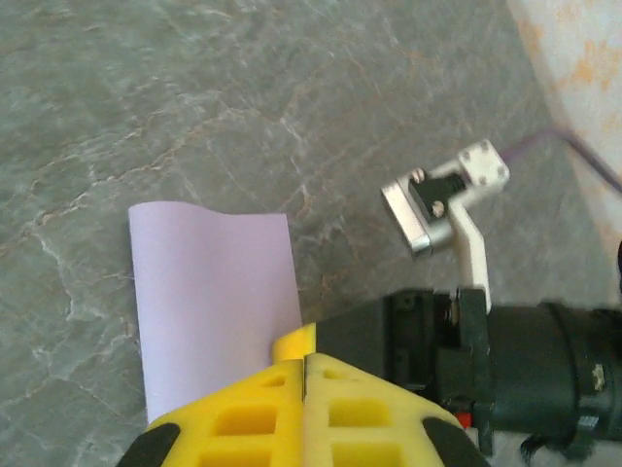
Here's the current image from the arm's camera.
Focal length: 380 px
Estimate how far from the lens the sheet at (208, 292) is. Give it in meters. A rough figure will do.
0.19

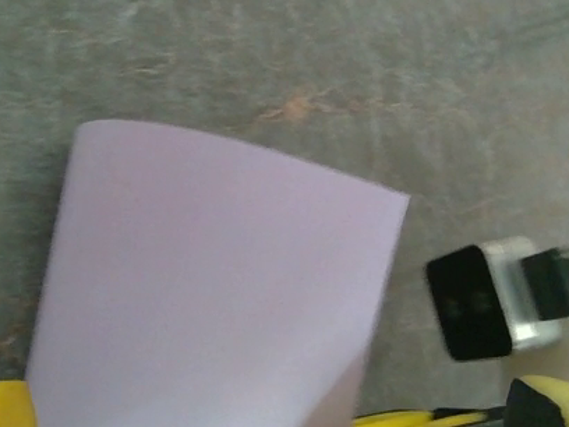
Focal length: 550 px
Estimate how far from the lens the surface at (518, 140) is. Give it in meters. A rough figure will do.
0.44

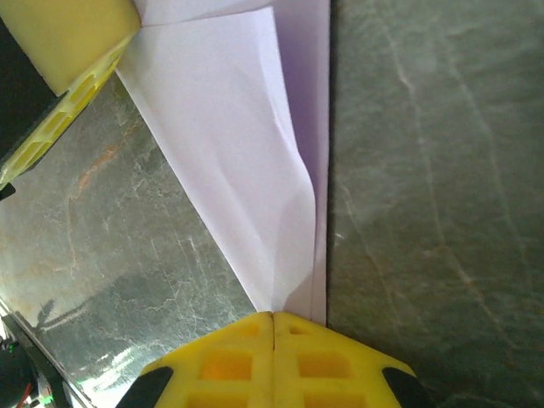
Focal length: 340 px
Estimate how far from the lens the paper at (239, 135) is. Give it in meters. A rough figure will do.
0.08

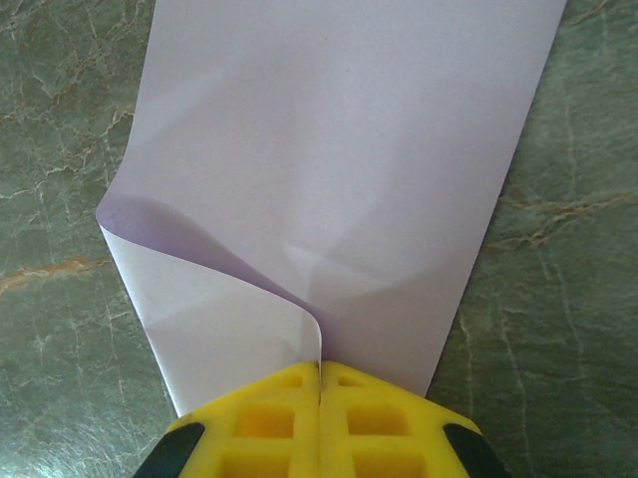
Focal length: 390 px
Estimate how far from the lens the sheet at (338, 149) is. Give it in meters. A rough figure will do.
0.09

